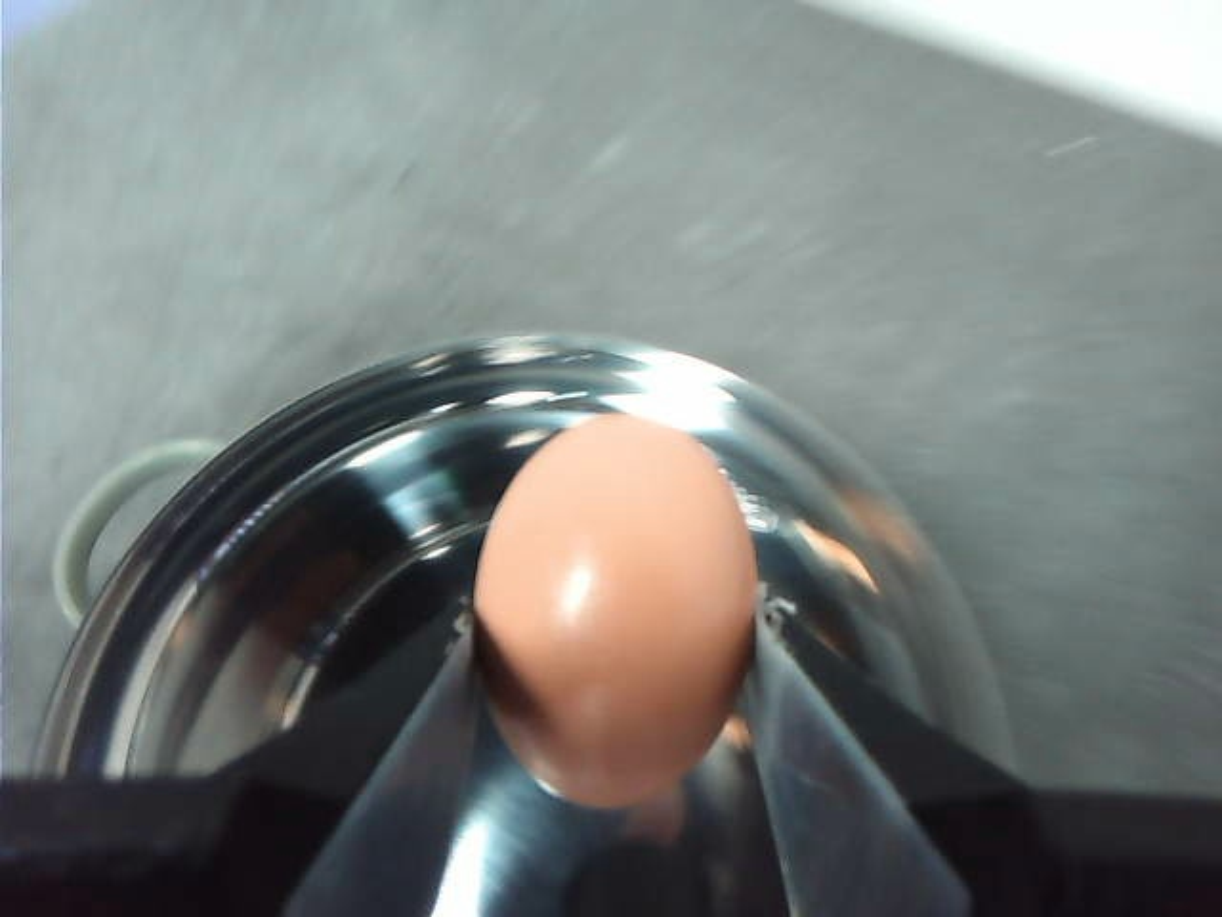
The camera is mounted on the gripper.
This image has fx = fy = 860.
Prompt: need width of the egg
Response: Approximately 3.9 cm.

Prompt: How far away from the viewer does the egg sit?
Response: Approximately 11.1 cm.

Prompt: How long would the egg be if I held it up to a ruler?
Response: Approximately 5.5 cm.

